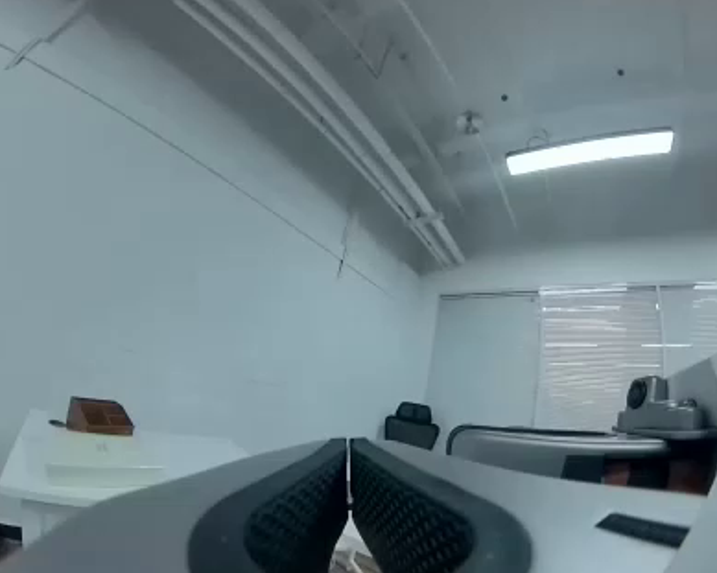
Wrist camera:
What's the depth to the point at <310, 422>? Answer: Depth: 1856 millimeters.
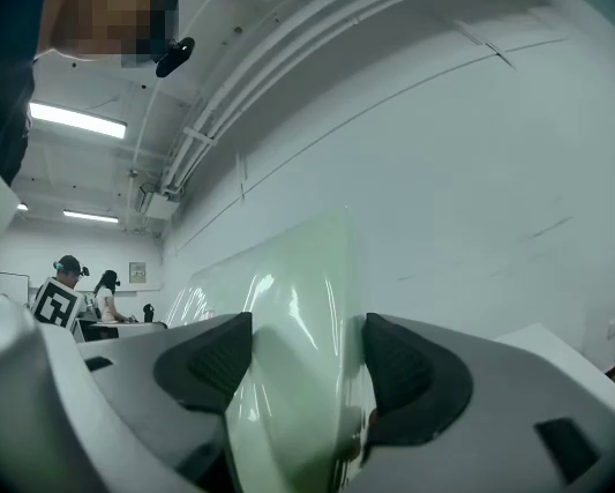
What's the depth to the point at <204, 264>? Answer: Depth: 2238 millimeters.
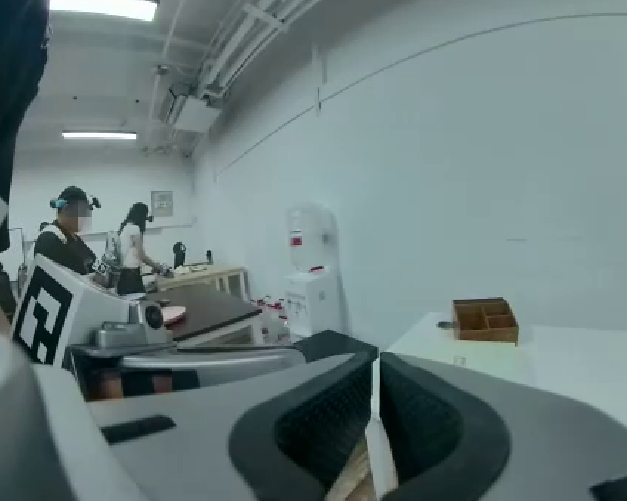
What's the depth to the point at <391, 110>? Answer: Depth: 1092 millimeters.
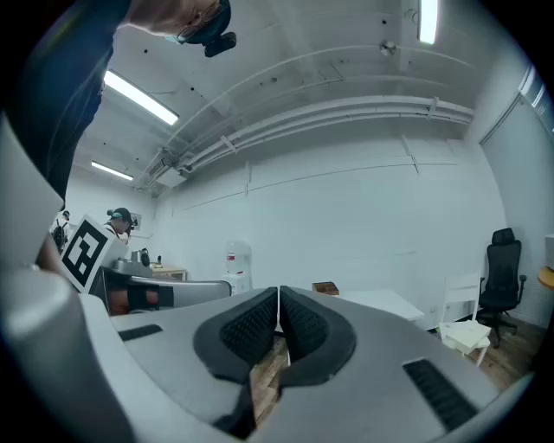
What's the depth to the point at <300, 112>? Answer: Depth: 1279 millimeters.
